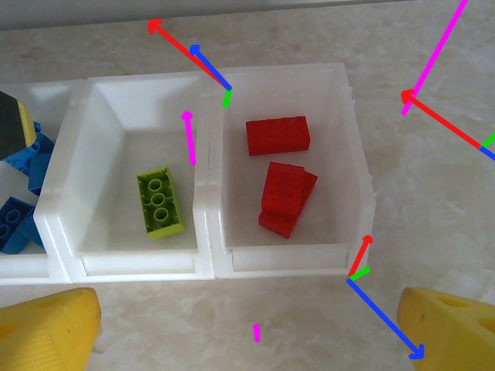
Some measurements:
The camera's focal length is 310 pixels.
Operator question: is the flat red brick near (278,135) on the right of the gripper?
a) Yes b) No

a

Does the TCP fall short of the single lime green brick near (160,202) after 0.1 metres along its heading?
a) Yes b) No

a

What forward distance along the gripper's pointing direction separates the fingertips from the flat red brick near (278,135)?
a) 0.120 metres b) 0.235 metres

b

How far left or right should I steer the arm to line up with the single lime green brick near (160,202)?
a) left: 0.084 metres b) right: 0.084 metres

a

